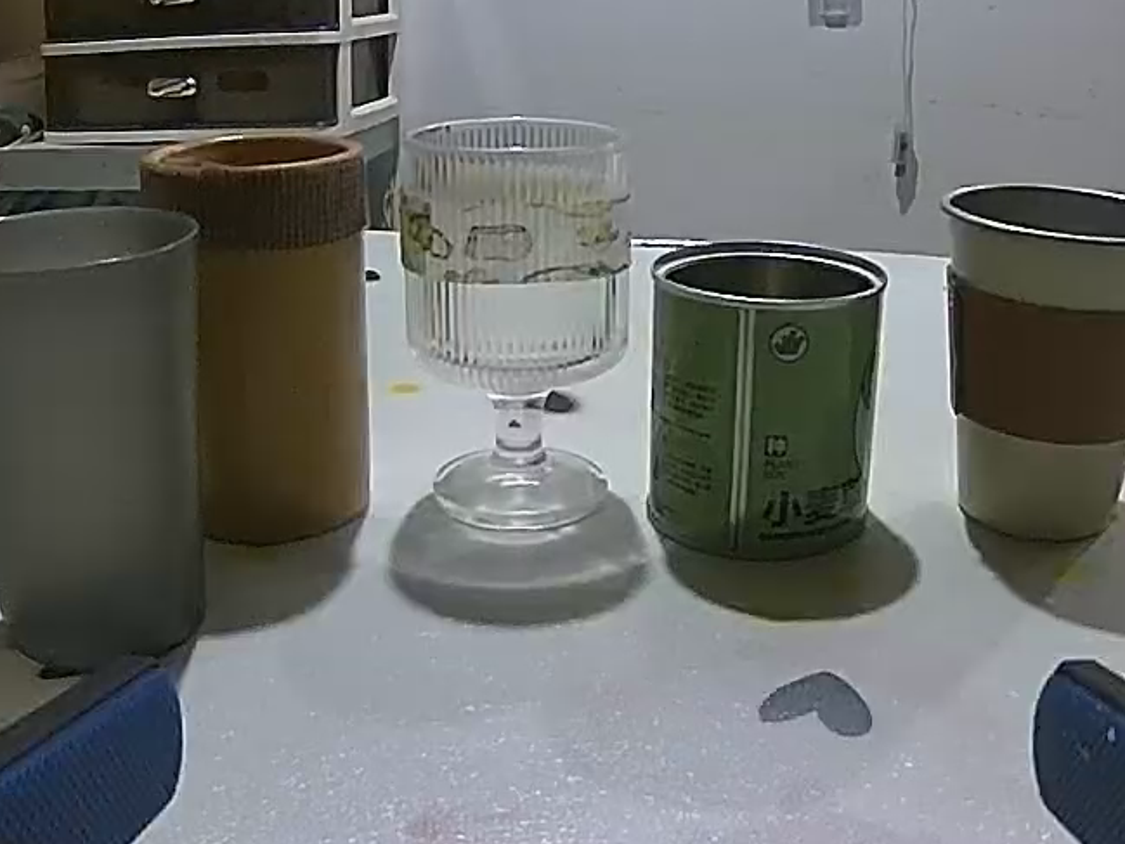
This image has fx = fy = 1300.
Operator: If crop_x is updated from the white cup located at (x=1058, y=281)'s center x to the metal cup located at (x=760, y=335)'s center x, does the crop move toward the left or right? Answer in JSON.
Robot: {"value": "left"}
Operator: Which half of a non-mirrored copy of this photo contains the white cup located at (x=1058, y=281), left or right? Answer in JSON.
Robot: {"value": "right"}
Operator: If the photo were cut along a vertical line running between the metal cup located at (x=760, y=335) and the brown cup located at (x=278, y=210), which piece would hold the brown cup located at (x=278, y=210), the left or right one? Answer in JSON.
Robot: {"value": "left"}
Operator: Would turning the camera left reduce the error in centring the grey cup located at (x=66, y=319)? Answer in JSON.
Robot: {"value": "yes"}
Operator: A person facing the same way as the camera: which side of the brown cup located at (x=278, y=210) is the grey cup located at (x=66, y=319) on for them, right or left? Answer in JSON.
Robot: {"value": "left"}
